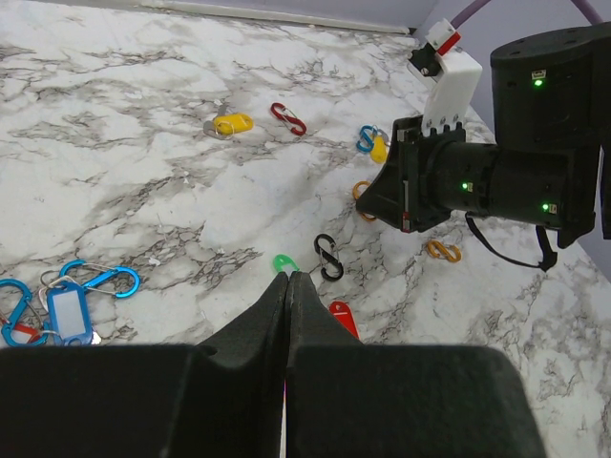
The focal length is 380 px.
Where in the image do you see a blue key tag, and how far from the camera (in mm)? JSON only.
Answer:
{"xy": [66, 310], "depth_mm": 245}

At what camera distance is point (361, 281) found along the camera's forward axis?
0.38 meters

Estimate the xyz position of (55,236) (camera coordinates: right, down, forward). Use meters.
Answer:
(-0.185, 0.001, 0.270)

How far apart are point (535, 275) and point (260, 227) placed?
405 mm

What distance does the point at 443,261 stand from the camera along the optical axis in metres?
0.45

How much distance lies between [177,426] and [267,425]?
0.04 metres

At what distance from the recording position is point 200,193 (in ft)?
1.13

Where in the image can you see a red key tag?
[344, 318]

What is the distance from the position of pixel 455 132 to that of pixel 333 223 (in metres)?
0.15

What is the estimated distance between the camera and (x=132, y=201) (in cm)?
31.0

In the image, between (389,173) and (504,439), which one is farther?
(389,173)

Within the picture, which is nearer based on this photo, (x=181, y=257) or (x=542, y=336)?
(x=181, y=257)

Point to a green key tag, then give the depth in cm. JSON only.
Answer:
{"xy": [283, 261], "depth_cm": 34.2}

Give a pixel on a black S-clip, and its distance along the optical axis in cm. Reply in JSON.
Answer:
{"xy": [327, 256], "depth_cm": 36.7}

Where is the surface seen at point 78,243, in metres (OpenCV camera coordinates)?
(-0.170, 0.007, 0.275)

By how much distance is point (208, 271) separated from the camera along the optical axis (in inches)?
12.17

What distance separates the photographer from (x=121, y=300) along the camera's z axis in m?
0.27

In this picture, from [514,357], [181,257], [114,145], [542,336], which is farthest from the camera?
[542,336]

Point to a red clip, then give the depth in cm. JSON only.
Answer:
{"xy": [289, 118], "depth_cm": 44.4}

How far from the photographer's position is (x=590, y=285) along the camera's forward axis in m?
0.58

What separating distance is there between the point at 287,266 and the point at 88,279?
0.519 feet

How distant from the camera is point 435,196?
314mm
